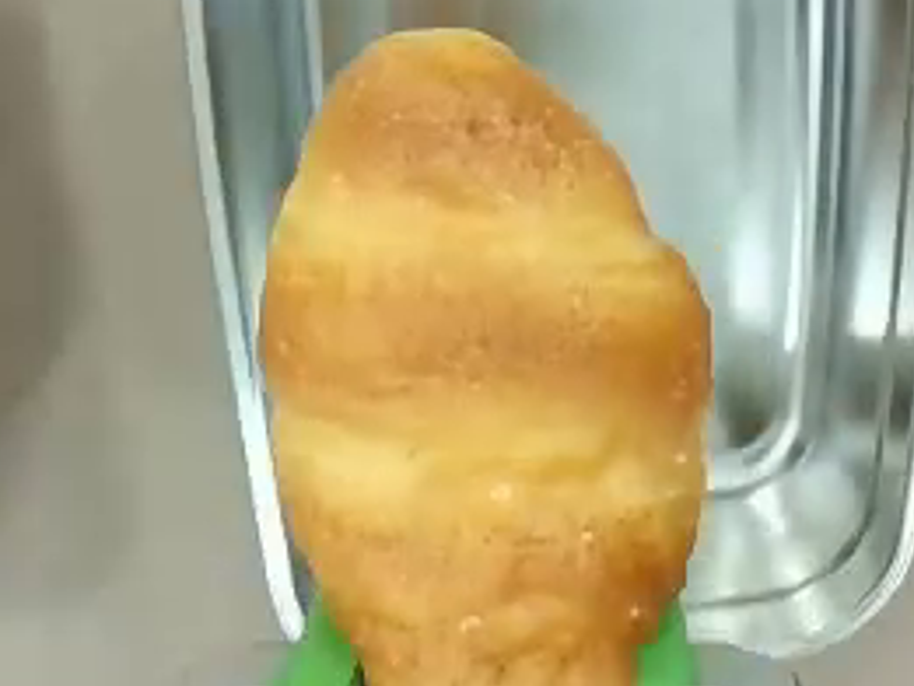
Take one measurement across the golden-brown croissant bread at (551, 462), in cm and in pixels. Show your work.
True span ≈ 3.9 cm
Edges: (278, 462), (702, 462)
Apparent span = 702 − 278 = 424 px
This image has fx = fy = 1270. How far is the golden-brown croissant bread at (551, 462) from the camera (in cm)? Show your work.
Depth = focal length × true span ÷ apparent span = 1270 × 3.9 ÷ 424 = 11.7 cm
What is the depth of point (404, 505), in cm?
10.5
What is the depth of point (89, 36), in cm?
24.9
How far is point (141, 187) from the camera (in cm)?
26.1
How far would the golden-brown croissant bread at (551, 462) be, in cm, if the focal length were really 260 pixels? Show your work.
Depth = focal length × true span ÷ apparent span = 260 × 3.9 ÷ 424 = 2.4 cm
